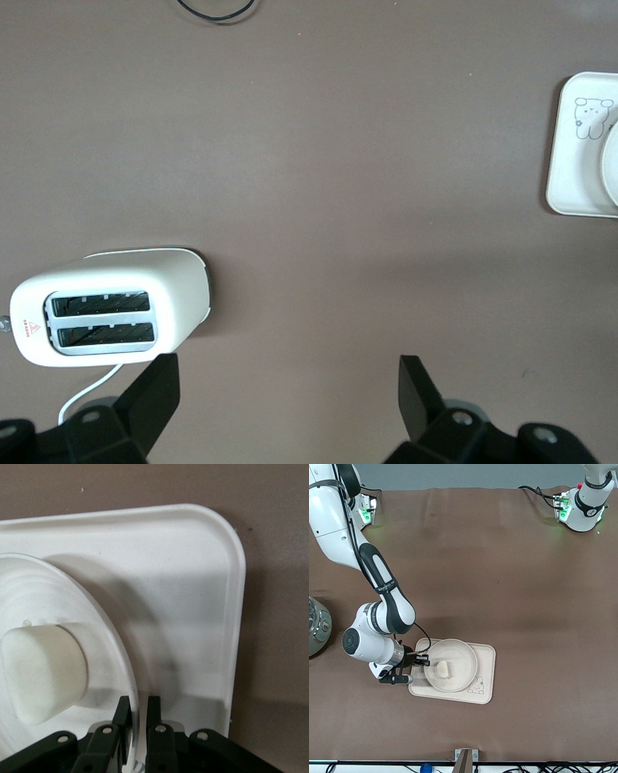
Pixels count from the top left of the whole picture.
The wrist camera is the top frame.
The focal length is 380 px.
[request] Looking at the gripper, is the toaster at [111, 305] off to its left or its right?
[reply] left
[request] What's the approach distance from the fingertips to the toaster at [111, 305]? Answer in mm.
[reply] about 341 mm
